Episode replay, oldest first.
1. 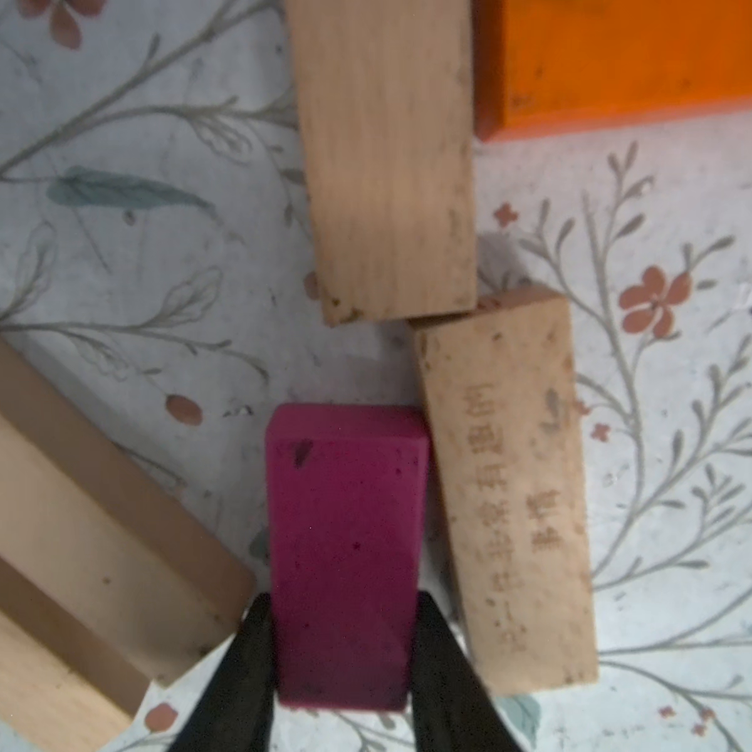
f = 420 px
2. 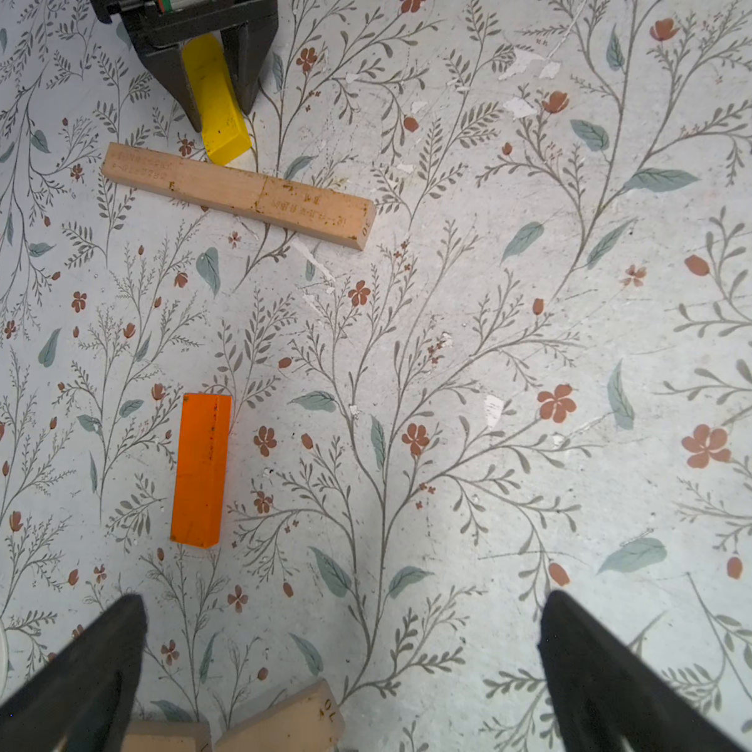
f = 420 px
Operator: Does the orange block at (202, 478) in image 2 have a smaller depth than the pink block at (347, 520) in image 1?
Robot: no
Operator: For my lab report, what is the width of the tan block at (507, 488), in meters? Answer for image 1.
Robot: 0.025 m
